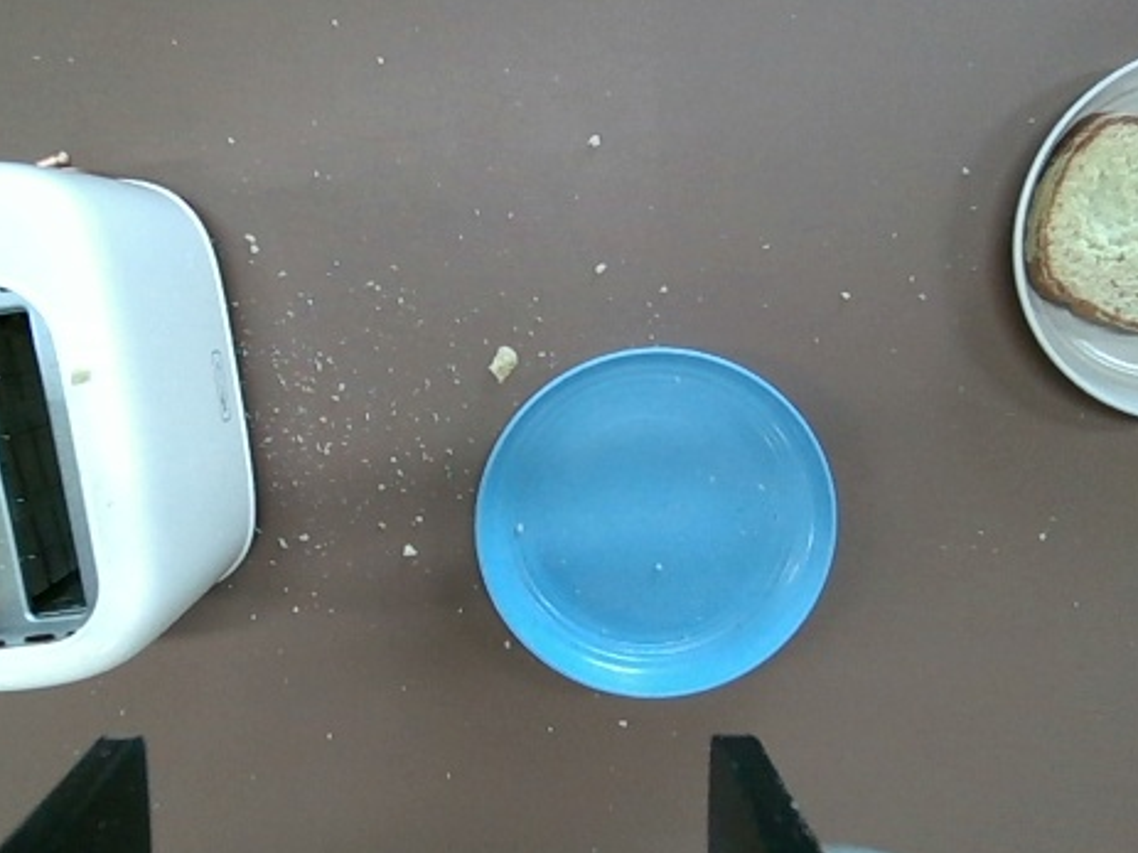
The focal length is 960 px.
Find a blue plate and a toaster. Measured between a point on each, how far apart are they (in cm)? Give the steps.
Blue plate: pixel (657, 522), depth ≈ 54.5 cm
Toaster: pixel (60, 288), depth ≈ 37.8 cm
Difference across the image ≈ 29.0 cm
Depth difference = 54.5 - 37.8 = 16.7 cm
Distance = √(difference across the image² + depth difference²) = √(29.0² + 16.7²) = 33.5 cm
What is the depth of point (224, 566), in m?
0.512
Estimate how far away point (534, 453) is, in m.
0.535
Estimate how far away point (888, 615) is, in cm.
55.4
